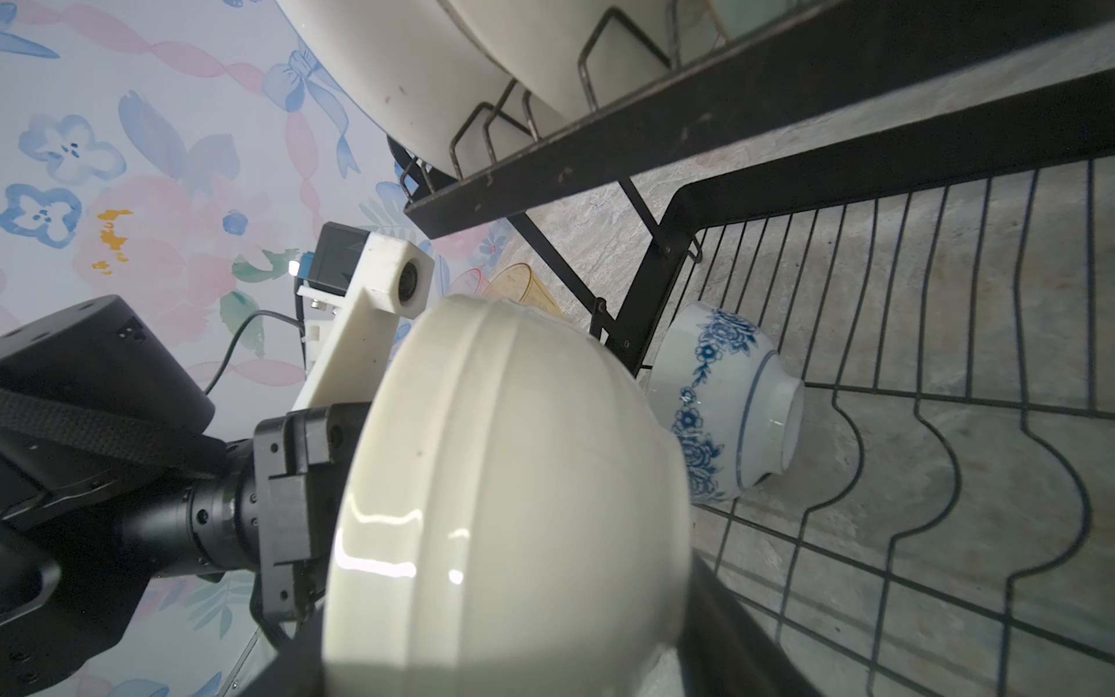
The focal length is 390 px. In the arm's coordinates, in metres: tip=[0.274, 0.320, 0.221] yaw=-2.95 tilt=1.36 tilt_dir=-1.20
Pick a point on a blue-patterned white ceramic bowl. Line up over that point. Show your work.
Blue-patterned white ceramic bowl: pixel (726, 398)
Spot straight below the gripper: (522, 571)
Gap right in the picture ≈ 0.048 m
Gap up in the picture ≈ 0.086 m
Picture right, in the arm's axes = (cos(yaw), sin(yaw)) = (cos(-2.95), sin(-2.95)) = (-0.982, -0.190)
Picture up, in the arm's axes = (-sin(yaw), cos(yaw)) = (0.190, -0.982)
Move = gap right * picture right + gap up * picture up = 0.048 * (-0.982, -0.190) + 0.086 * (0.190, -0.982) = (-0.031, -0.094) m
New position = tip + move = (0.274, 0.320) + (-0.031, -0.094) = (0.243, 0.226) m
Distance to move = sqrt((-0.031)^2 + (-0.094)^2) = 0.099 m
Lined up already (within 0.02 m)? 0.099 >= 0.02, so no
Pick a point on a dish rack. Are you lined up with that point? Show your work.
Dish rack: pixel (912, 250)
Spot straight below the gripper: (522, 571)
Gap right in the picture ≈ 0.186 m
Gap up in the picture ≈ 0.201 m
Picture right, in the arm's axes = (cos(yaw), sin(yaw)) = (cos(-2.95), sin(-2.95)) = (-0.982, -0.190)
Picture up, in the arm's axes = (-sin(yaw), cos(yaw)) = (0.190, -0.982)
Move = gap right * picture right + gap up * picture up = 0.186 * (-0.982, -0.190) + 0.201 * (0.190, -0.982) = (-0.144, -0.233) m
New position = tip + move = (0.274, 0.320) + (-0.144, -0.233) = (0.130, 0.087) m
Distance to move = sqrt((-0.144)^2 + (-0.233)^2) = 0.274 m
Lined up (within 0.02 m)? 0.274 >= 0.02, so no
